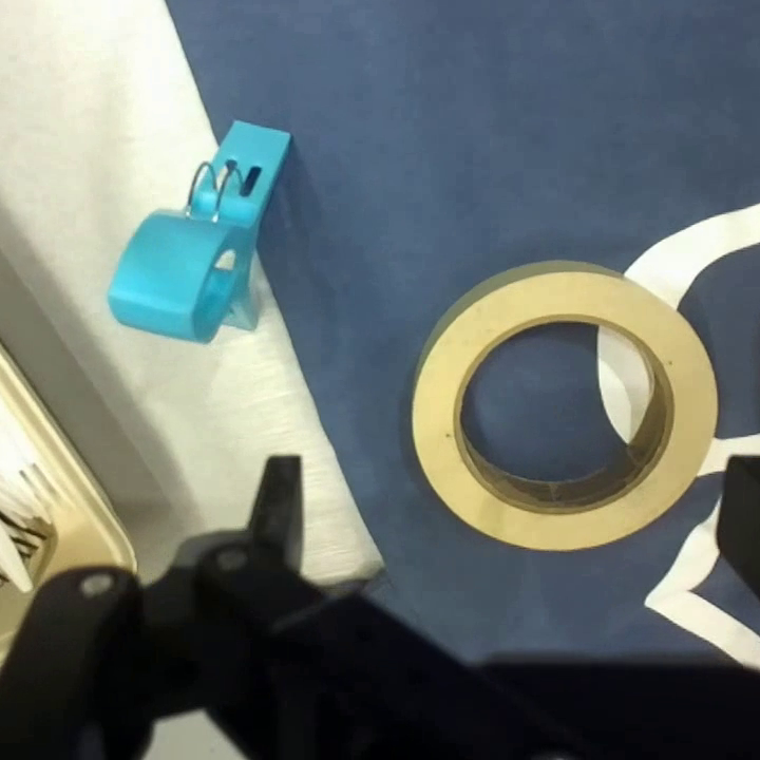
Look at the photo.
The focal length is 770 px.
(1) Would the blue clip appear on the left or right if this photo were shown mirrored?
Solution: Right.
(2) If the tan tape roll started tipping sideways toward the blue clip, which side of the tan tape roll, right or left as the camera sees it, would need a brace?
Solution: Left.
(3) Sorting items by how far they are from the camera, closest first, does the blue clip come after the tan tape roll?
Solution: No.
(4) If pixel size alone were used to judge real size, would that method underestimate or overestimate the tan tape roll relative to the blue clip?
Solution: Underestimate.
